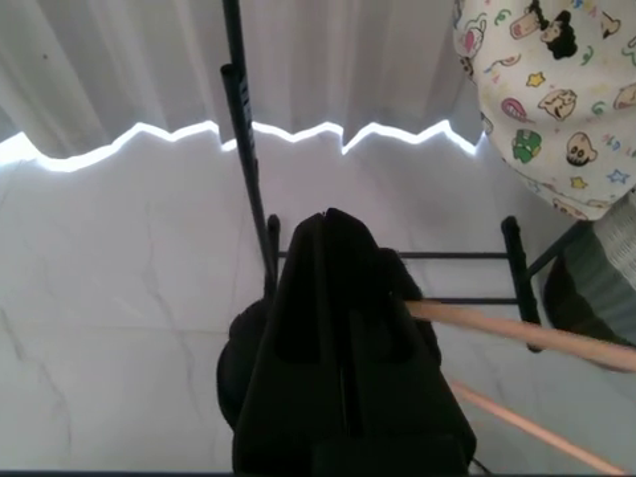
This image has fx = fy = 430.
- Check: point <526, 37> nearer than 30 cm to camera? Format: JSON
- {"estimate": false}
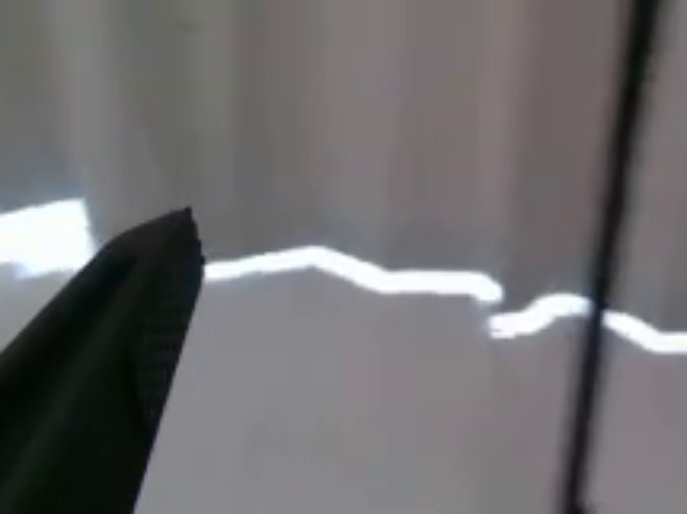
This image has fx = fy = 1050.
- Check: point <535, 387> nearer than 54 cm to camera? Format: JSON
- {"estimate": false}
